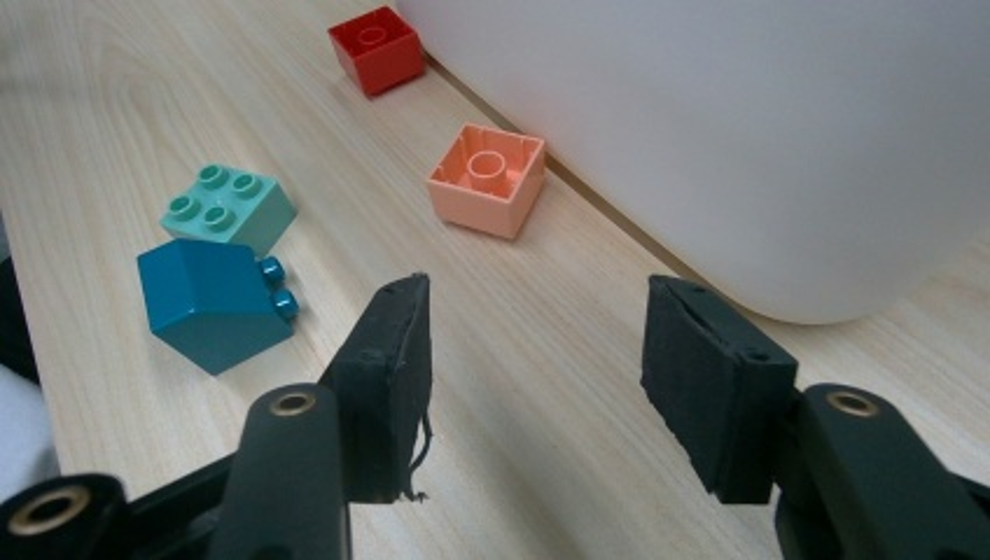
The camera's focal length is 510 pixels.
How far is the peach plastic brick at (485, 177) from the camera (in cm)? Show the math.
Actual size ≈ 3.6 cm
Opposite edges: (472, 228), (499, 131)
Size in the image = √((499 - 472)² + (228 - 131)²) = 101 px
Distance from the camera = focal length × actual size / size in the image = 510 × 3.6 / 101 = 18.2 cm
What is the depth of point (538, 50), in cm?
15.7
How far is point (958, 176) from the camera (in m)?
0.093
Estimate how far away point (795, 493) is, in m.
0.065
